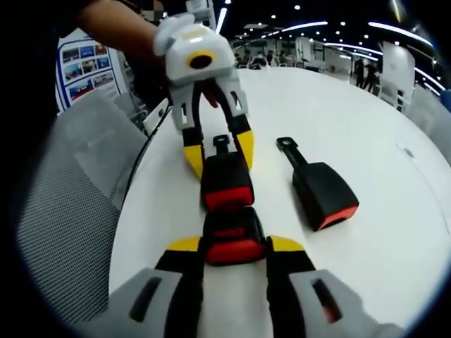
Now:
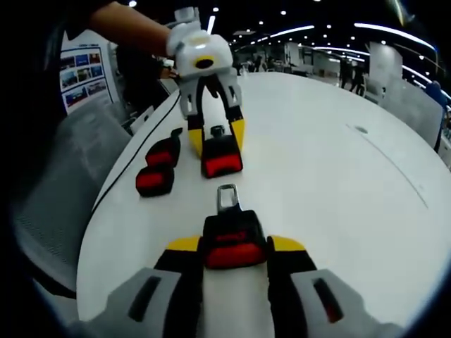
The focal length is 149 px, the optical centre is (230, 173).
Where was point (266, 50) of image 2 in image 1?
[277, 44]
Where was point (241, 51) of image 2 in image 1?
[252, 44]
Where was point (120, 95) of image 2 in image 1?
[128, 86]
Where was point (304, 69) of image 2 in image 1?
[316, 65]
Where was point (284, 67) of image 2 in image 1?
[296, 62]
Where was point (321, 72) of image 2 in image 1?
[332, 69]
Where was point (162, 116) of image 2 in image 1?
hidden
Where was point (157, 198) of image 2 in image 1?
[240, 269]
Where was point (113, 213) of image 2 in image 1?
hidden
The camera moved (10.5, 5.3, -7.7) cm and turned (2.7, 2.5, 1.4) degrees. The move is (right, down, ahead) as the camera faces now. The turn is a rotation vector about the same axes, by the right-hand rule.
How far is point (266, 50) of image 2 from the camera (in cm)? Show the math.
Same point in image 1: (277, 44)
Lens distortion: too large to triangulate
Estimated depth: about 446.7 cm
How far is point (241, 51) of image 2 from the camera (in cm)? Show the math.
Same point in image 1: (252, 44)
Lens distortion: too large to triangulate
Estimated depth: about 468.2 cm
